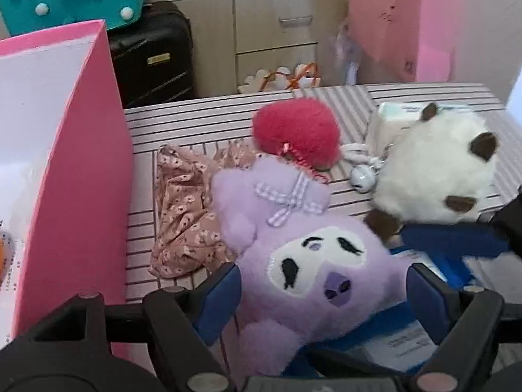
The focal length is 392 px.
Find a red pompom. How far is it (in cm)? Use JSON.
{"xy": [297, 136], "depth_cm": 26.3}
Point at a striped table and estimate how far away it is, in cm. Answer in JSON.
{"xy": [514, 165], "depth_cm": 31.4}
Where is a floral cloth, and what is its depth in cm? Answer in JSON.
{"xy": [182, 218], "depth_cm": 20.1}
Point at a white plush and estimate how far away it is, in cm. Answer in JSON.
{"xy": [438, 170], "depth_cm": 21.7}
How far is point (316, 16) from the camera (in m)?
1.057
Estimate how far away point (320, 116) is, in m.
0.271
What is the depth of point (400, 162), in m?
0.232
